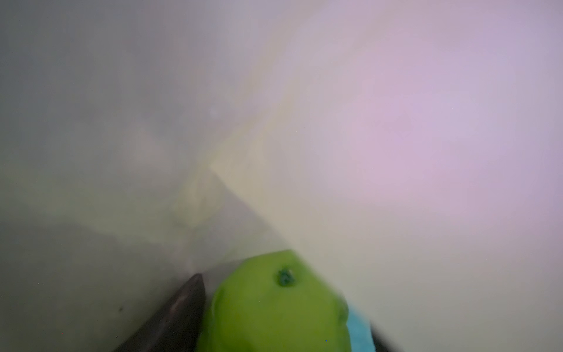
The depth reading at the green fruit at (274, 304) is 2.7 in.
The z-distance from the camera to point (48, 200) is 2.1 in.
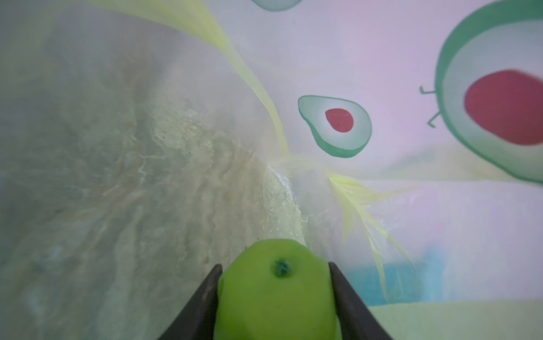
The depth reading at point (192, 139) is 6.4 in.
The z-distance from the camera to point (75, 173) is 4.4 in.
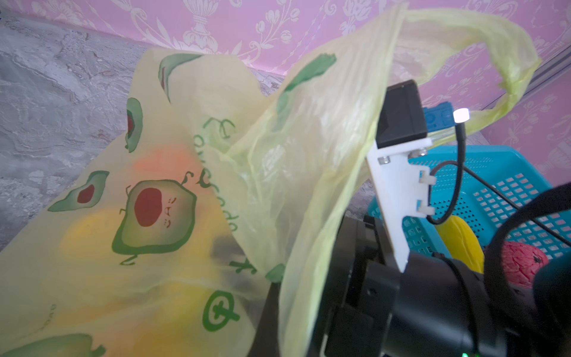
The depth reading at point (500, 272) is 3.9 in.
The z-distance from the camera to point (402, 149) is 3.9 in.
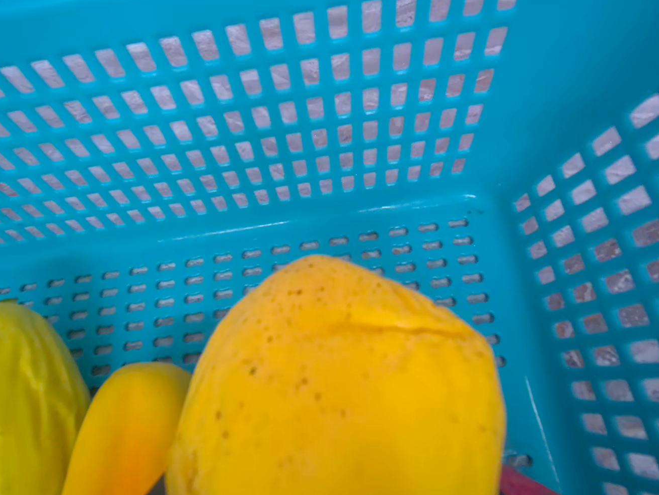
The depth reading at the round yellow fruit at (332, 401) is 2.3 in.
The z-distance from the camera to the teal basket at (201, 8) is 3.9 in.
